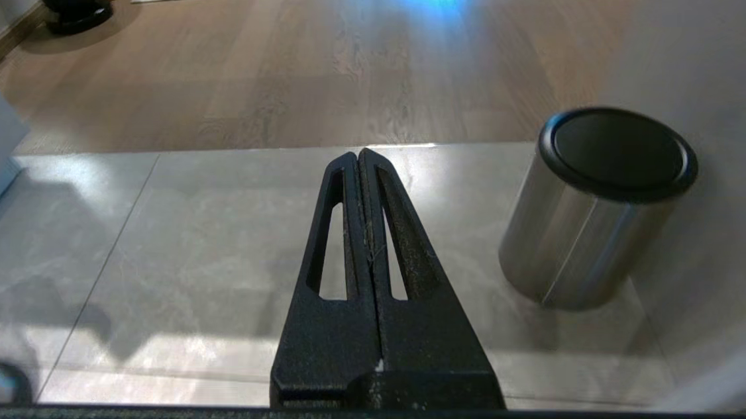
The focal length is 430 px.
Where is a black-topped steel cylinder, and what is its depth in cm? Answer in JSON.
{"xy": [612, 169], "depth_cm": 60.4}
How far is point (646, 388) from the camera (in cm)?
66.4
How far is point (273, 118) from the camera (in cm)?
122.3
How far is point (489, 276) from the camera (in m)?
0.822
